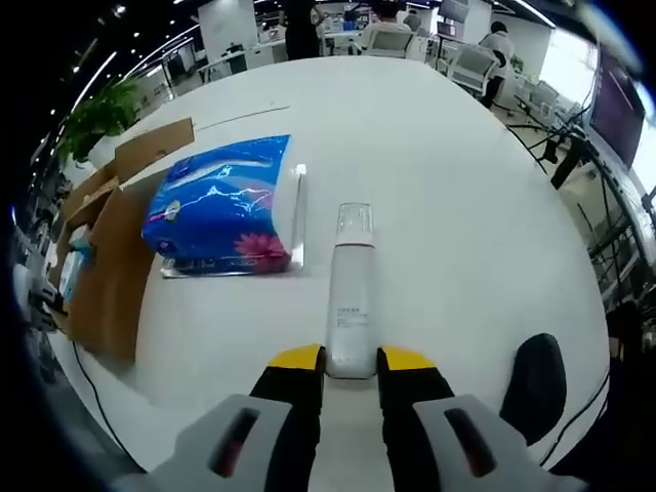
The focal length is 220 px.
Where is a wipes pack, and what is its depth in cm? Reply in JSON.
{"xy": [210, 207], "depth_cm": 12.2}
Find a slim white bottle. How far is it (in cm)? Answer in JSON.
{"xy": [352, 337], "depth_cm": 11.0}
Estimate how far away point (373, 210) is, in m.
0.190
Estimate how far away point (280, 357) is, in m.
0.087
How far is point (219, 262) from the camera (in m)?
0.159
